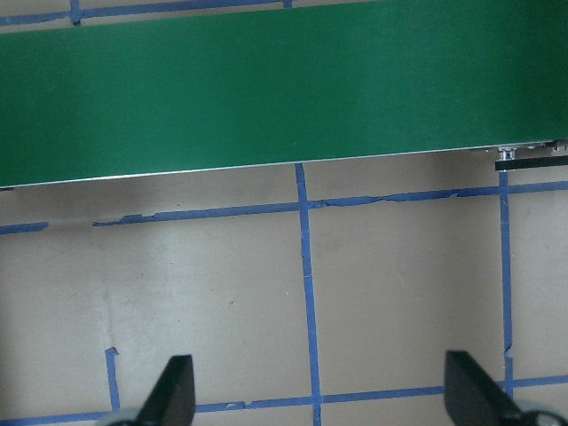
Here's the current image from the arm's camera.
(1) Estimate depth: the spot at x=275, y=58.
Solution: About 0.407 m
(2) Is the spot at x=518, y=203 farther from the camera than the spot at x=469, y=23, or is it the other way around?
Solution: The spot at x=518, y=203
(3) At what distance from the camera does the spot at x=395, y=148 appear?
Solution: About 0.409 m
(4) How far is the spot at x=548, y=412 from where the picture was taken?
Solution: About 0.515 m
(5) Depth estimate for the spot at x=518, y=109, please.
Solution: About 0.410 m
